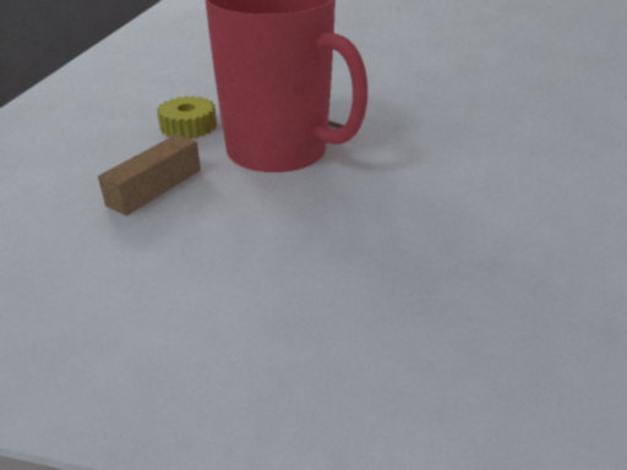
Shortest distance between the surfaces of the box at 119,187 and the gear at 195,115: 0.035m
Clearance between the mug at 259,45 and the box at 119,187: 0.024m
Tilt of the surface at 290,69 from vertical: 2°
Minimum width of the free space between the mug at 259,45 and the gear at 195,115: 0.018m
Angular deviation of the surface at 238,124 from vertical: 3°
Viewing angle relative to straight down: 53°
